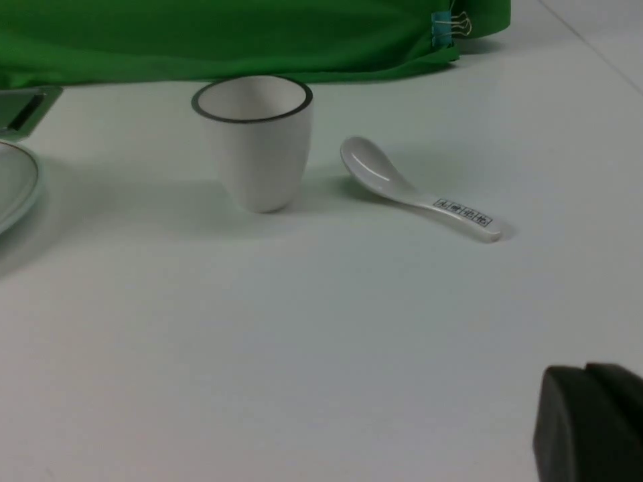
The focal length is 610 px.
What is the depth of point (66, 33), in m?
0.591
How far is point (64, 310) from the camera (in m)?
0.345
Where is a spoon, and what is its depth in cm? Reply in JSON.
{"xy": [369, 166], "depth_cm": 43.1}
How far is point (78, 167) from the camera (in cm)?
47.6
